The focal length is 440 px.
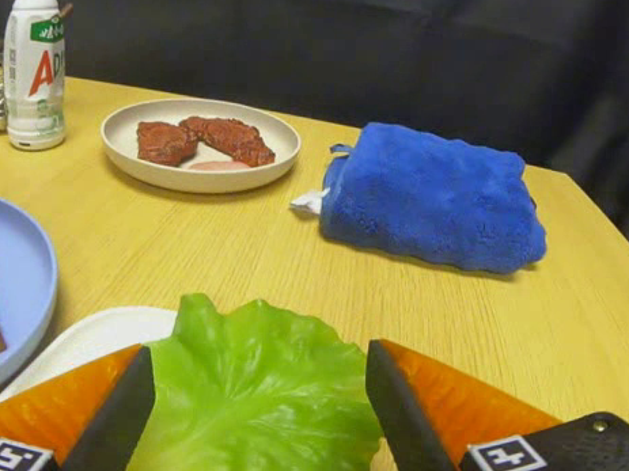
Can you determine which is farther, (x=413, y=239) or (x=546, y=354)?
(x=413, y=239)

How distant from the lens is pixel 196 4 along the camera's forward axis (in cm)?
60.5

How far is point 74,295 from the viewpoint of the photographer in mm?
220

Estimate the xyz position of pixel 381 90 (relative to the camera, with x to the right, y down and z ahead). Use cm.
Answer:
(11.1, -26.0, 66.8)

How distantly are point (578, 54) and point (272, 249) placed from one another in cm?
64.8

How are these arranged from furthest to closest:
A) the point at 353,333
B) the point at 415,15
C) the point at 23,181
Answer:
the point at 415,15 > the point at 23,181 > the point at 353,333

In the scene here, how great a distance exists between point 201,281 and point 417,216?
15.3cm

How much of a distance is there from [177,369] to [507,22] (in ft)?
2.299

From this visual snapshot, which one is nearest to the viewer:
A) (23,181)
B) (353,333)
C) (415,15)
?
(353,333)

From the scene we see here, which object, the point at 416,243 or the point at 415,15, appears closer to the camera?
the point at 416,243

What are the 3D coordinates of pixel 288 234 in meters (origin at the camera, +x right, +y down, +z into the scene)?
(-0.018, -0.001, 0.314)

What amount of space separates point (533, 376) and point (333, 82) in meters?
0.590

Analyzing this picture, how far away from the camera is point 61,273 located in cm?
23.1

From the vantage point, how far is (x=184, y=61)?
66.3cm

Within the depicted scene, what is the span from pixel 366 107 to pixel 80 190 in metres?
0.503

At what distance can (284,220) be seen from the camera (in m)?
0.331

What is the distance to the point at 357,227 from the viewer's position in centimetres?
30.8

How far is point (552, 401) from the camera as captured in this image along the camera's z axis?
0.207m

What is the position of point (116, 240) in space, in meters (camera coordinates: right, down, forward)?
(-0.126, 0.007, 0.267)

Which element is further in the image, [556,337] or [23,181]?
[23,181]

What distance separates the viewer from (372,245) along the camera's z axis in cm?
31.5

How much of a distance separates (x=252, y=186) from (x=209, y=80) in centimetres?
42.9

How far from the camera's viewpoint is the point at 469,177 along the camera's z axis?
0.315 metres
